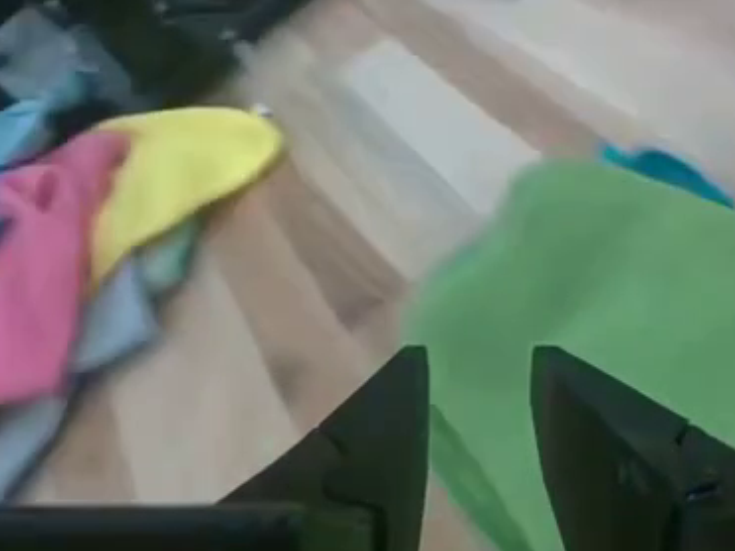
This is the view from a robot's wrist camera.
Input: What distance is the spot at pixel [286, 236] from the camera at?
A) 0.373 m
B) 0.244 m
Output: A
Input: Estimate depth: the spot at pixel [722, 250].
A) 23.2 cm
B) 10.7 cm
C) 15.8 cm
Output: A
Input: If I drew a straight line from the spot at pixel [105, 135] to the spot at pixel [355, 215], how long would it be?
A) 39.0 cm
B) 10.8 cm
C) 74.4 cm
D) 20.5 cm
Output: D
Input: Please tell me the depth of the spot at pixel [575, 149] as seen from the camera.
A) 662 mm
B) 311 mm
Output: B
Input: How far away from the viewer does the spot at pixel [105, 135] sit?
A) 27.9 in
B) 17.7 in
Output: B
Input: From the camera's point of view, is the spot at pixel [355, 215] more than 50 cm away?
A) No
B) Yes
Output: A
